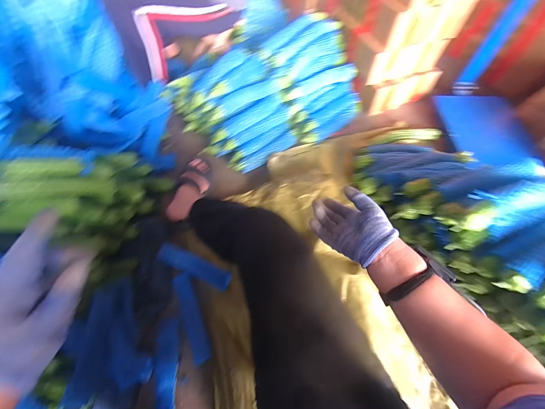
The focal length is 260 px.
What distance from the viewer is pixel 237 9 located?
3.201ft

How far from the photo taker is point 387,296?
37.3 cm

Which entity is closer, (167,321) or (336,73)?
(167,321)

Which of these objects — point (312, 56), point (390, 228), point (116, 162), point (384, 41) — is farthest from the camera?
point (312, 56)

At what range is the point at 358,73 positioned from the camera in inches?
41.46

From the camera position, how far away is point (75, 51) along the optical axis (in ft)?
2.670

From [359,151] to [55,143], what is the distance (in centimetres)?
110.9

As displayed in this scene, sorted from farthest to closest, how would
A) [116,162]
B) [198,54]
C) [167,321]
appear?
[198,54] > [116,162] > [167,321]

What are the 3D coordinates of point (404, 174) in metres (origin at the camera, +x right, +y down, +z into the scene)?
(0.380, -0.087, 0.743)

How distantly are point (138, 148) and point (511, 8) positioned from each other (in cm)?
140.5

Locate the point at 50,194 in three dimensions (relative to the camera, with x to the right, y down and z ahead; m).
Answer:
(-0.573, -0.025, 0.665)

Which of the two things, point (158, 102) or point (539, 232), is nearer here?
point (539, 232)

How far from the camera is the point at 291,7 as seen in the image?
1439mm

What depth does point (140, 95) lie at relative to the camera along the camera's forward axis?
40.04 inches

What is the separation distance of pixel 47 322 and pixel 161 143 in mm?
913

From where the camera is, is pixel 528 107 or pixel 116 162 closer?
pixel 116 162

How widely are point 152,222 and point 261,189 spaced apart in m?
0.372

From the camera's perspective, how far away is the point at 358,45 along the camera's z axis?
1003 mm

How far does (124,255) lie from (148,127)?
506 millimetres

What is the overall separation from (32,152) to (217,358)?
72.9 centimetres

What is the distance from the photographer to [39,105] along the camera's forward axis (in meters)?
0.882

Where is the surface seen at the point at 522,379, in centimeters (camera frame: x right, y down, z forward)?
(27.4, 19.2, 28.3)

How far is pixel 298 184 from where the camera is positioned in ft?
2.701
